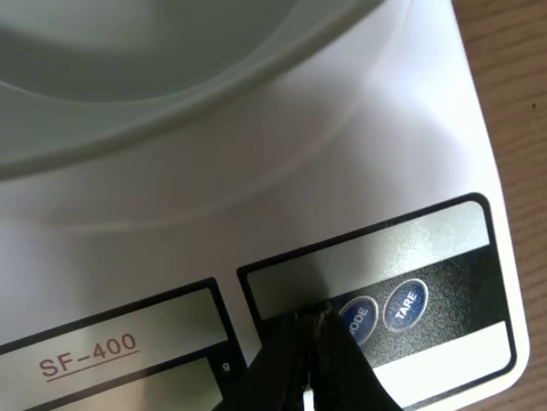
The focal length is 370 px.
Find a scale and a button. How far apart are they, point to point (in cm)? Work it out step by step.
Scale: pixel (302, 200), depth ≈ 9.1 cm
Button: pixel (406, 304), depth ≈ 9.9 cm
Gap across the image ≈ 3.9 cm
Depth gap = 9.9 - 9.1 = 0.8 cm
Total distance = √(gap across the image² + depth gap²) = √(3.9² + 0.8²) = 4.0 cm
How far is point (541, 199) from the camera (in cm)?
12.3
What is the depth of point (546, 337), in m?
0.125
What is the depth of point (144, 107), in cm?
8.9
